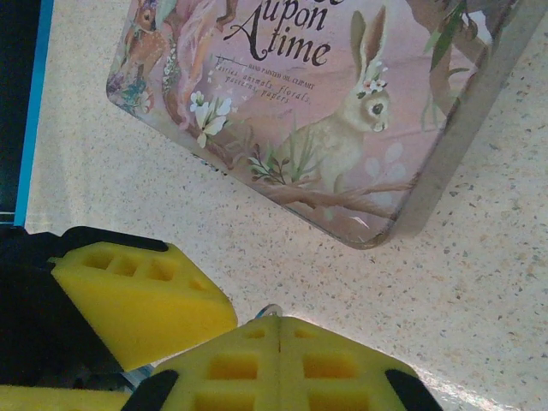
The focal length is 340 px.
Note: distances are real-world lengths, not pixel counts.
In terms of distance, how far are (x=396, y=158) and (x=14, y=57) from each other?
705 millimetres

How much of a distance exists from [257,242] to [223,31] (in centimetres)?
15.8

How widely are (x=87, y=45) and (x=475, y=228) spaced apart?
520mm

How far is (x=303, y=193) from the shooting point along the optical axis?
159mm

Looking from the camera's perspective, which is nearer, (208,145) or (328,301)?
(208,145)

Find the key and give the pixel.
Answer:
[271, 309]

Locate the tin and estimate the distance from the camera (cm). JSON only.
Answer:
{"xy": [291, 112], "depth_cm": 16.5}

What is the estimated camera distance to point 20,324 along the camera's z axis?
0.120 m

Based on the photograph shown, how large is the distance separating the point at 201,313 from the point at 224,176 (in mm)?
200

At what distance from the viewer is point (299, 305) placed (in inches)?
10.05

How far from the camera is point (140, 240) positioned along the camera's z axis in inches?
5.19

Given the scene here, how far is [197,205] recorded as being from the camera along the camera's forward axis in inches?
12.72

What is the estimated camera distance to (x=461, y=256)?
196mm

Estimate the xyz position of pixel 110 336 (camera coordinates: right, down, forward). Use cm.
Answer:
(-6.3, 4.9, 12.7)

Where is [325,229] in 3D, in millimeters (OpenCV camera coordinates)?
(23, 9, 153)

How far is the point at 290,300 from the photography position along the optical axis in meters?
0.260

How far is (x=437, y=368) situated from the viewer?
20.0 centimetres

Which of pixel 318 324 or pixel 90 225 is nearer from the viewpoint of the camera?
pixel 318 324

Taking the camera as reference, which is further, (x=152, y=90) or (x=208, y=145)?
(x=152, y=90)
